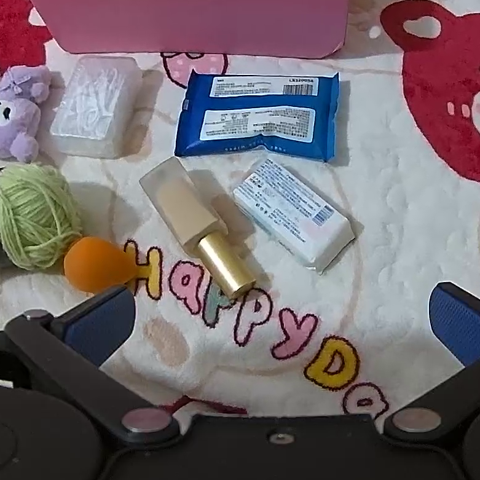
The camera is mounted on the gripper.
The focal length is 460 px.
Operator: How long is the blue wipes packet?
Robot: 12.6 cm
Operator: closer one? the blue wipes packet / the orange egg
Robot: the orange egg
